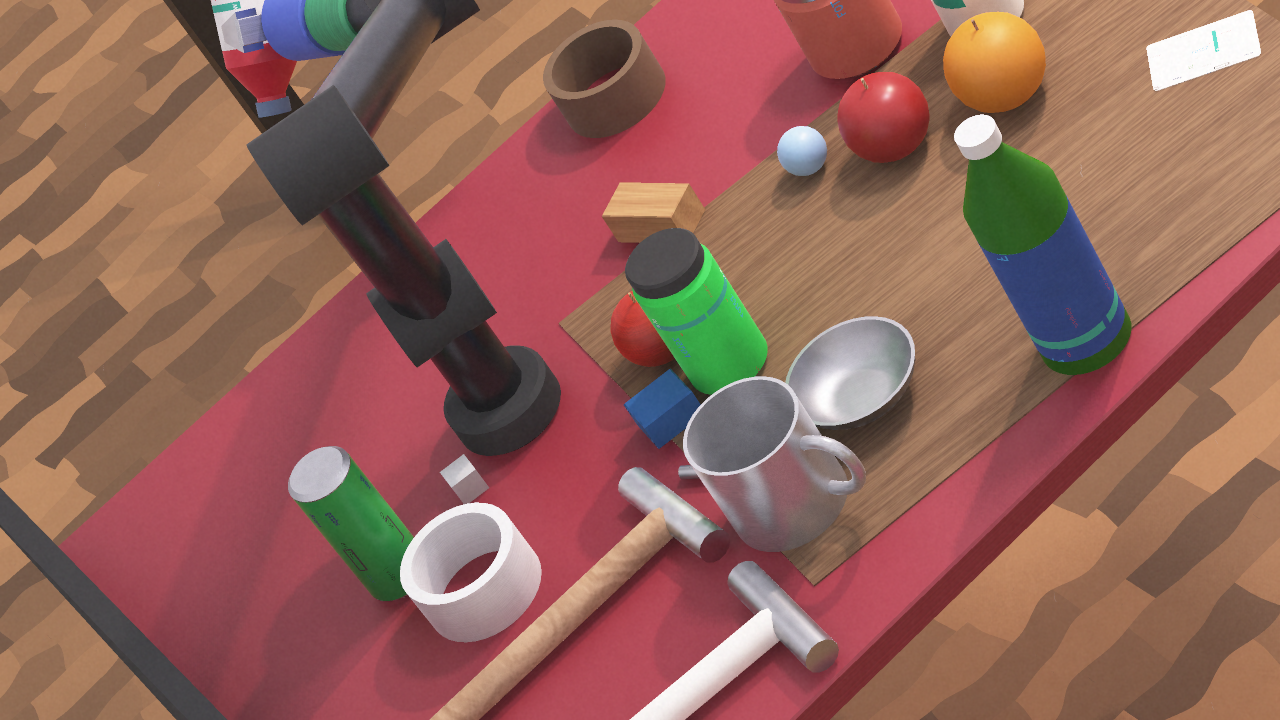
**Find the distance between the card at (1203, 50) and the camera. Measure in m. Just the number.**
2.58

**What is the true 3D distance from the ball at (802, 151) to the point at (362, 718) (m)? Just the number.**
0.57

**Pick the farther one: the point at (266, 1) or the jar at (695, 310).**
point at (266, 1)

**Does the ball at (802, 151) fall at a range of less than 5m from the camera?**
Yes

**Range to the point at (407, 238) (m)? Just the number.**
2.45

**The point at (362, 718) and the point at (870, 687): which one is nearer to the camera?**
point at (362, 718)

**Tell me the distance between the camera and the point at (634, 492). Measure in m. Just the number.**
2.50

